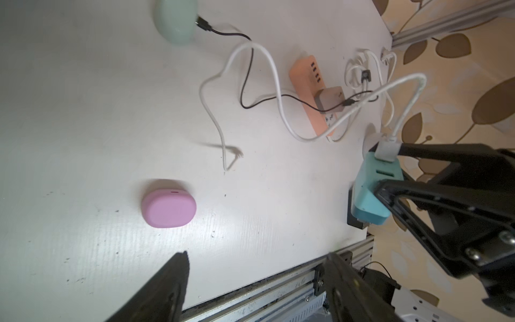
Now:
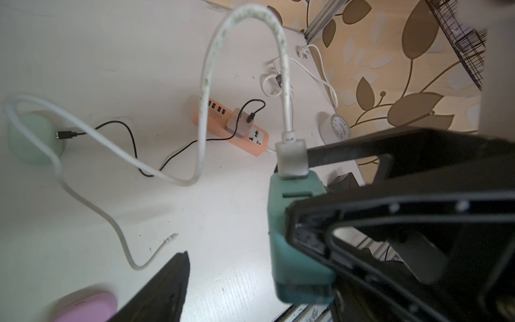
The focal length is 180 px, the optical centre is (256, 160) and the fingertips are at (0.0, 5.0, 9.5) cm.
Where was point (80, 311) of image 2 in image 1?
[174, 199]
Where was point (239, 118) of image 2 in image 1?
[336, 98]
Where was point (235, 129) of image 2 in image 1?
[323, 104]
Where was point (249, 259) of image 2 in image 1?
[281, 218]
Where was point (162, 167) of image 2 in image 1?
[255, 104]
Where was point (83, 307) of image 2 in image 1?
[177, 198]
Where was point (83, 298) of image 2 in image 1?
[176, 189]
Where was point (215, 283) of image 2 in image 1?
[255, 224]
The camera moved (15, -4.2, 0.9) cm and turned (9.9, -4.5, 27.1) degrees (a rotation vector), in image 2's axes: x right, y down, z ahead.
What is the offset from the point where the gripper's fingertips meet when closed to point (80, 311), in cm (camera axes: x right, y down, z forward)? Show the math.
In image 1: (174, 199)
Lens distortion: small
With the camera's turn undone = (174, 199) rotated by (-9.9, 4.5, -27.1) degrees = (220, 263)
Parallax in x = 220 - 80 = 140 px
Pixels from centre = 220 - 256 = -36 px
Depth = (focal length * move right - pixels from centre * move ahead) / parallax = (180 * 15 - (-36) * 0.9) / 140 = (2700 - (-32.4)) / 140 = 2732.4 / 140 = 19.5 cm
Right of the camera ~ -19.2 cm
Down from the camera ~ 15.4 cm
From the fingertips = (right, down, depth) - fingertips = (-19.2, 15.4, 19.5) - (0.0, 5.0, 9.5) = (-19.2, 10.4, 10.0) cm
Between the fingers? no
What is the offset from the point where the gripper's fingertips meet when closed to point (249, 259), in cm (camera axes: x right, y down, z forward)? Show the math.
In image 1: (281, 218)
Lens distortion: small
With the camera's turn undone = (281, 218) rotated by (-9.9, 4.5, -27.1) degrees = (331, 232)
Parallax in x = 331 - 249 = 82 px
Pixels from centre = 331 - 256 = 75 px
Depth = (focal length * move right - pixels from centre * move ahead) / parallax = (180 * 15 - 75 * 0.9) / 82 = (2700 - 67.5) / 82 = 2632.5 / 82 = 32.1 cm
Right of the camera ~ -1.2 cm
Down from the camera ~ 16.6 cm
From the fingertips = (right, down, depth) - fingertips = (-1.2, 16.6, 32.1) - (0.0, 5.0, 9.5) = (-1.2, 11.6, 22.6) cm
Between the fingers? no
